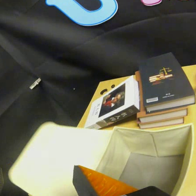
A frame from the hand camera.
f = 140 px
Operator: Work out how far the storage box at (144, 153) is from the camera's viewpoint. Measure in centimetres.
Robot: Approximately 37.6 centimetres.
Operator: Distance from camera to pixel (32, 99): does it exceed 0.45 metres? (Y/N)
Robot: Y
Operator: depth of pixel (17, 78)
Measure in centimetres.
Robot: Estimated at 93.0 centimetres.
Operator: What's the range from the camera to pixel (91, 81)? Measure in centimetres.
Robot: I'd estimate 96.6 centimetres.
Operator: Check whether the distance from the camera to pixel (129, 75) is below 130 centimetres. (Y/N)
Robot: Y
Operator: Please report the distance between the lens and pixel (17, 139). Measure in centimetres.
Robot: I'd estimate 81.6 centimetres.
